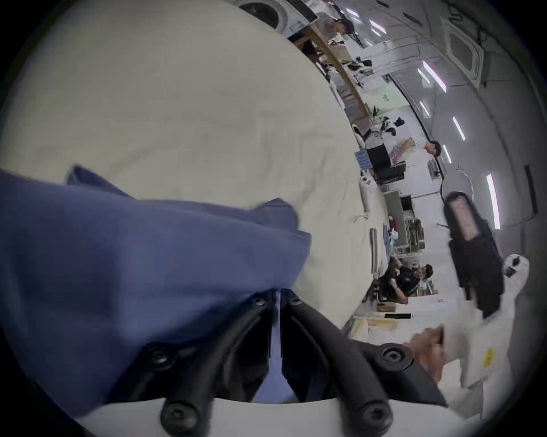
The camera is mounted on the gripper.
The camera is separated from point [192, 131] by 104 mm.
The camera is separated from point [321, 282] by 211 mm.
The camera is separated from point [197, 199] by 103 mm.
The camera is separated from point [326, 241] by 237 mm.
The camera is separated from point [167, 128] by 89 mm.
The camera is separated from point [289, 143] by 204 mm.
